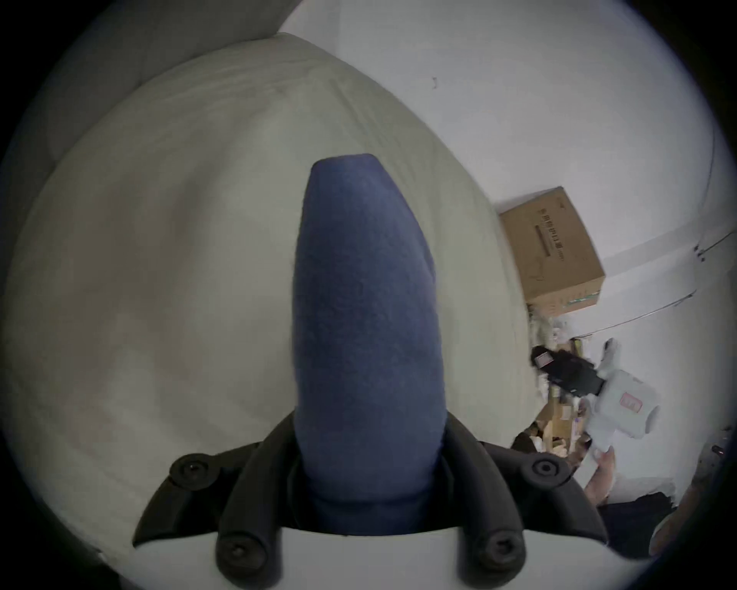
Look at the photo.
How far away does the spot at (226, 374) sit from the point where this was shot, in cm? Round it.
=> 12
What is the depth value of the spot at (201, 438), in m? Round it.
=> 0.10
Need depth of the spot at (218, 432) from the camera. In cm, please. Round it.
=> 11
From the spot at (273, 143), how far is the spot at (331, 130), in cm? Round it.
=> 12
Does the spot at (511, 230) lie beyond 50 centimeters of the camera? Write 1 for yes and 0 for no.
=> 1
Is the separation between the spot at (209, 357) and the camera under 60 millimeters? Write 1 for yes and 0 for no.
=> 0
